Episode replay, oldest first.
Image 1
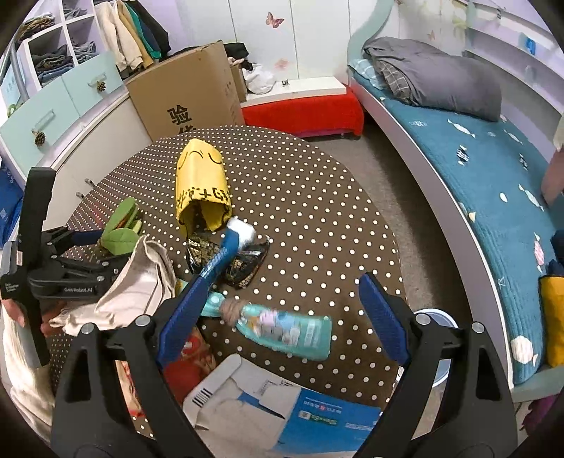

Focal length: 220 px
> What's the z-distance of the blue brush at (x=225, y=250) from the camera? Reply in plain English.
6.3 inches, roughly.
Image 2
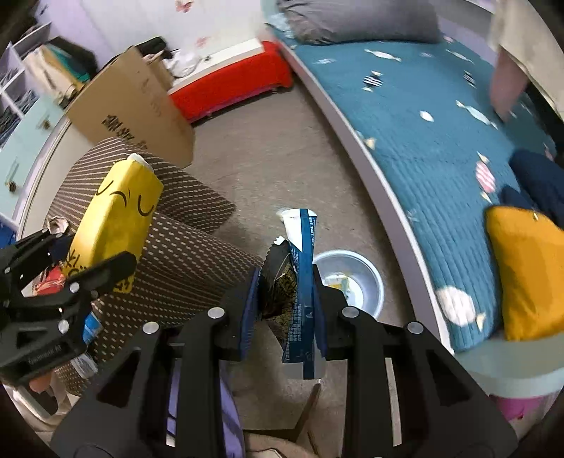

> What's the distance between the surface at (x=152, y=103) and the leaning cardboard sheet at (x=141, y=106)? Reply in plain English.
Looks like 3.2 inches.
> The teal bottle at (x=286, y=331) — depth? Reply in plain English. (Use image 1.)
5.1 inches.
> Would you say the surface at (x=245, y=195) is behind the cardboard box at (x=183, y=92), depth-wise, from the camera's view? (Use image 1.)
Nope
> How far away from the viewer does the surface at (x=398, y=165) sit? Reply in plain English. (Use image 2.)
It's roughly 17.7 inches from the lens.
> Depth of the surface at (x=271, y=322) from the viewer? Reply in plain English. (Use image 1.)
5.2 inches.
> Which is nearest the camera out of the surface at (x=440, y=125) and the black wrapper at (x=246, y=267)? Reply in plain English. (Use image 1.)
The black wrapper at (x=246, y=267), by the look of it.
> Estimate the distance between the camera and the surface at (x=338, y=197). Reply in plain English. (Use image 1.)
About 8.2 inches.
